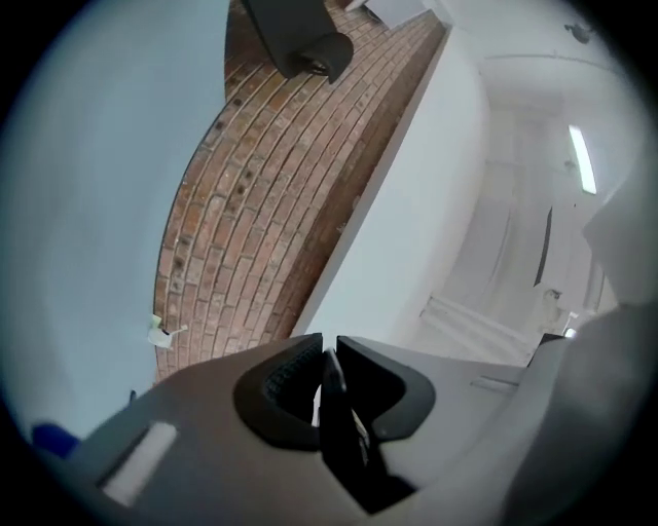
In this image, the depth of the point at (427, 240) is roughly 1011 millimeters.
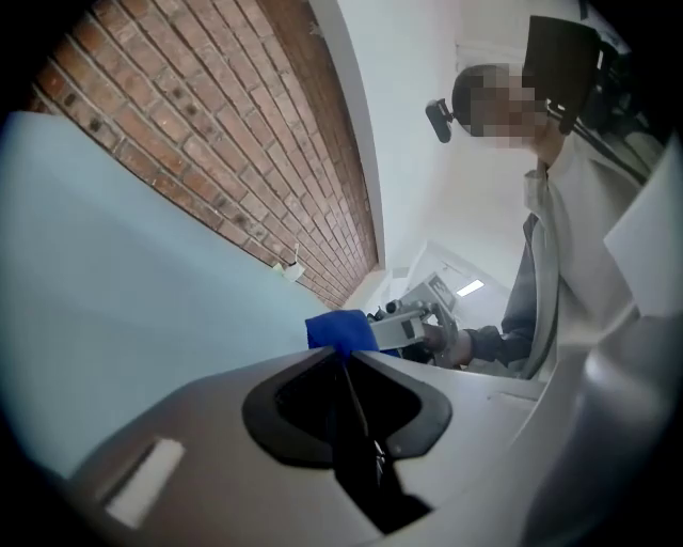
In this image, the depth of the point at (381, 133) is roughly 552 millimeters.
